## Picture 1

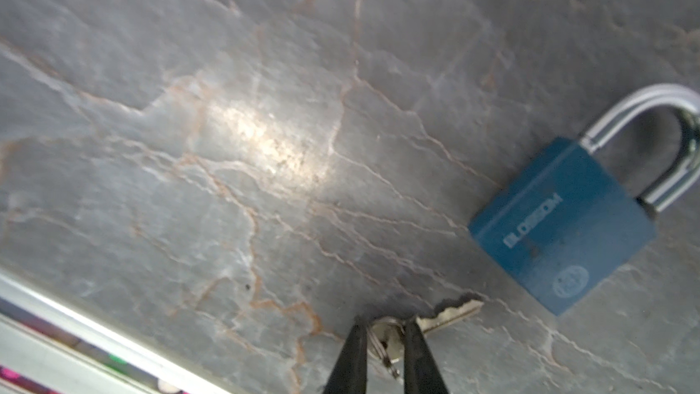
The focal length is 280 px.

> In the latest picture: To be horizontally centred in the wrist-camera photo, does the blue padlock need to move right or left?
left
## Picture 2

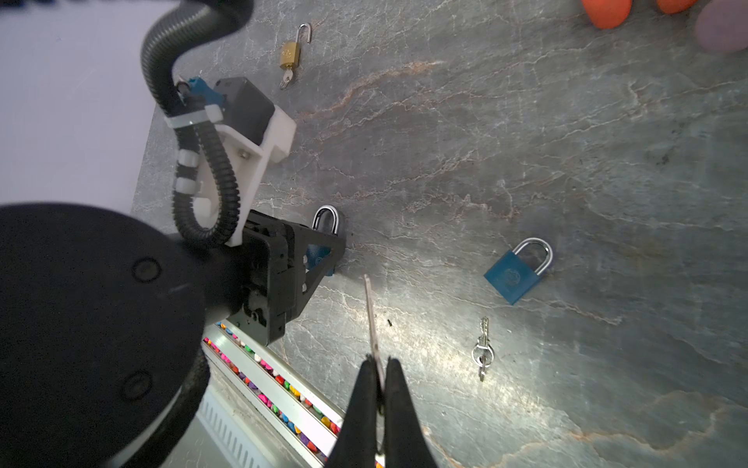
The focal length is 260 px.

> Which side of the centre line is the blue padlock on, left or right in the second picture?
right
